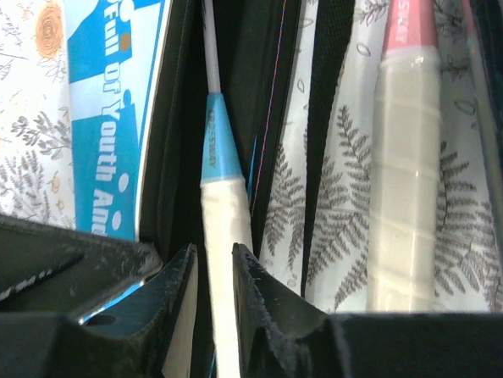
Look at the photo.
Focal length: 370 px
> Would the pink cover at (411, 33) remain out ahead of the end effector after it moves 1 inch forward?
yes
